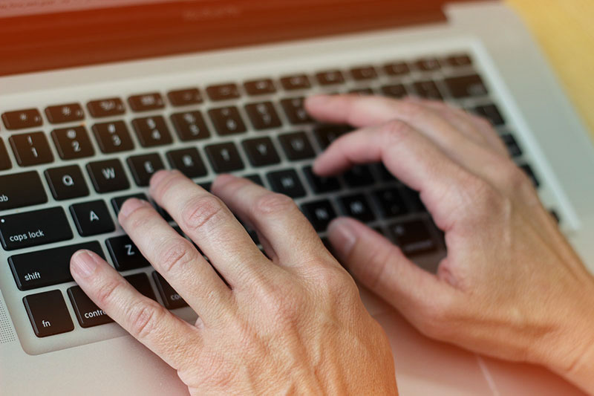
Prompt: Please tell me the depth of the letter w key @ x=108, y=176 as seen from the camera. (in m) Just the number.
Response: 0.383

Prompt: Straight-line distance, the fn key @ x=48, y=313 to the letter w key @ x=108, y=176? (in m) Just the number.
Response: 0.063

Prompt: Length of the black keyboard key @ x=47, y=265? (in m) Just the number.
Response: 0.035

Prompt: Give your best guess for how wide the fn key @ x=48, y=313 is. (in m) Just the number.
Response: 0.016

